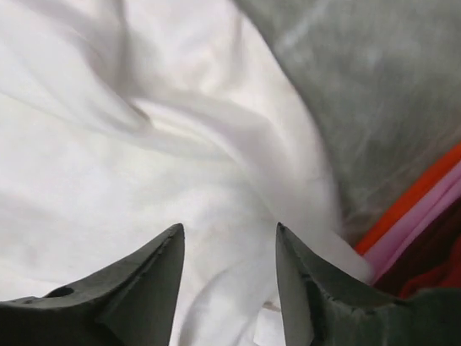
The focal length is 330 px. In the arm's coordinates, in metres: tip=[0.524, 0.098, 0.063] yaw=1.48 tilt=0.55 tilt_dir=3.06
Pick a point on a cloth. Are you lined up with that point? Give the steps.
Cloth: at (384, 252)
Where the gripper would land: (232, 198)
Gap right in the image: about 0.082 m
Gap up in the image: about -0.024 m
Image right, in the arm's axes = (cos(yaw), sin(yaw)) = (cos(1.48), sin(1.48)) = (0.091, 0.996)
Image up, in the arm's axes = (-sin(yaw), cos(yaw)) = (-0.996, 0.091)
Move = gap right * image right + gap up * image up = 0.082 * (0.091, 0.996) + (-0.024) * (-0.996, 0.091) = (0.031, 0.079) m
New position = tip + move = (0.524, 0.098) + (0.031, 0.079) = (0.555, 0.177) m
Distance to move = sqrt(0.031^2 + 0.079^2) = 0.085 m
Lined up (within 0.02 m)? 0.085 >= 0.02, so no
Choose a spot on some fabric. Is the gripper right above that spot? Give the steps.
Fabric: at (430, 248)
Where the gripper would land: (232, 198)
Gap right in the image: about 0.092 m
Gap up in the image: about -0.008 m
Image right, in the arm's axes = (cos(yaw), sin(yaw)) = (cos(1.48), sin(1.48)) = (0.091, 0.996)
Image up, in the arm's axes = (-sin(yaw), cos(yaw)) = (-0.996, 0.091)
Move = gap right * image right + gap up * image up = 0.092 * (0.091, 0.996) + (-0.008) * (-0.996, 0.091) = (0.016, 0.091) m
New position = tip + move = (0.524, 0.098) + (0.016, 0.091) = (0.540, 0.189) m
Distance to move = sqrt(0.016^2 + 0.091^2) = 0.092 m
Lined up (within 0.02 m)? 0.092 >= 0.02, so no
